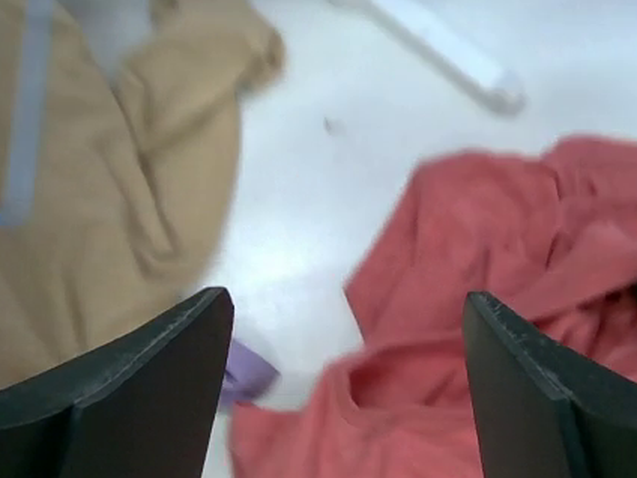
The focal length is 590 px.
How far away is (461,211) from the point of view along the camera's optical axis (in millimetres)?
460

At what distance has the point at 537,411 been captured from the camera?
0.283 feet

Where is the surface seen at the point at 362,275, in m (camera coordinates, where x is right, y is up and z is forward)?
(0.036, -0.029, 0.466)

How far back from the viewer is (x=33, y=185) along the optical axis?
406 millimetres

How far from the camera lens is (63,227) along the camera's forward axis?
0.403m

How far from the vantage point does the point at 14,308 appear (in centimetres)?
35.6

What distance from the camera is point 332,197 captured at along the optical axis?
1.603ft

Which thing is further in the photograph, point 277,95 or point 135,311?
point 277,95

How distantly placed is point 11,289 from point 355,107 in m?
0.298

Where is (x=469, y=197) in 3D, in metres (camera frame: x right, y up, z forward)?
(0.121, 0.033, 0.463)

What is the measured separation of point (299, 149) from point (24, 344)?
25.4cm

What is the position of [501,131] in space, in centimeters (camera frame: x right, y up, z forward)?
(15.9, 9.4, 50.0)

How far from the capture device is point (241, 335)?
46.1 cm

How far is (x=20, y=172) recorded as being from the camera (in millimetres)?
403

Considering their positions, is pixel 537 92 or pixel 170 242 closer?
pixel 170 242

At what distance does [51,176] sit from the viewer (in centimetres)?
41.4

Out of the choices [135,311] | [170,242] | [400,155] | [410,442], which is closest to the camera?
[410,442]

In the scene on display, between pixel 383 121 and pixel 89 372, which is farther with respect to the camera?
pixel 383 121

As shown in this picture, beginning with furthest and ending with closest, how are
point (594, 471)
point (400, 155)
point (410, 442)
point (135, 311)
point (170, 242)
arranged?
point (400, 155)
point (170, 242)
point (135, 311)
point (410, 442)
point (594, 471)

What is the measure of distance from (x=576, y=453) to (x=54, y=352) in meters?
0.373

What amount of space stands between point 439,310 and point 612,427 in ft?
1.246

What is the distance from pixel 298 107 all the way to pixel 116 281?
212mm

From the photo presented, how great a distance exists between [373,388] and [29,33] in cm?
34.1
